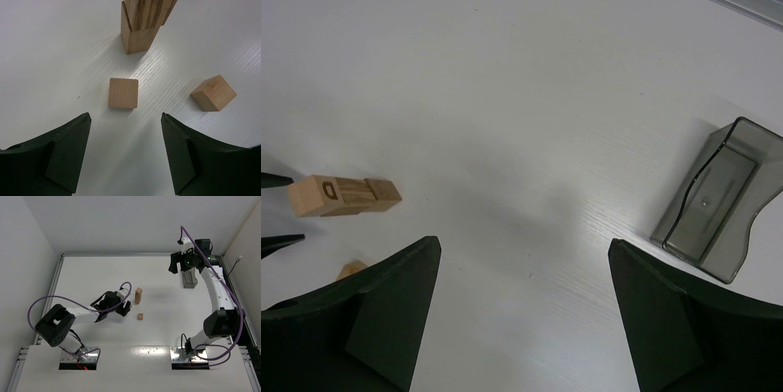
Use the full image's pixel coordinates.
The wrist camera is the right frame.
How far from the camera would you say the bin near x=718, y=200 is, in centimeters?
38.8
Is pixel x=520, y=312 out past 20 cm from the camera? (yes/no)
yes
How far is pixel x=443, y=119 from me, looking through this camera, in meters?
0.421
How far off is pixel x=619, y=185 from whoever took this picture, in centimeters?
40.0
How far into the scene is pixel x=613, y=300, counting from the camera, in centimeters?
40.0
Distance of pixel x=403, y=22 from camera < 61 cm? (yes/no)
yes
